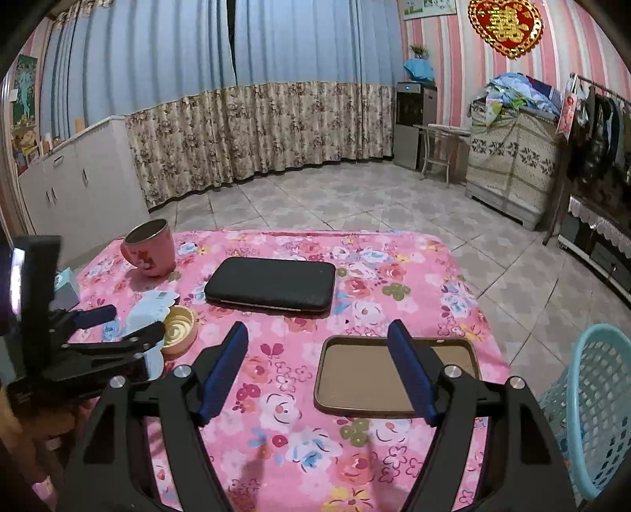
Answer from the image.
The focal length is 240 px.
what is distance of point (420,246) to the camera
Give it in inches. Somewhere near 13.6 in.
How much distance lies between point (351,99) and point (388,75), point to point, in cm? Straight line: 60.3 cm.
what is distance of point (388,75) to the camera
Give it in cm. Roughly 212.0 cm from the viewpoint.
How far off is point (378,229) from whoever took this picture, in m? Approximately 1.352 m.
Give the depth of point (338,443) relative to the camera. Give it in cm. Somewhere near 14.3 cm.
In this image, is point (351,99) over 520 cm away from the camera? no
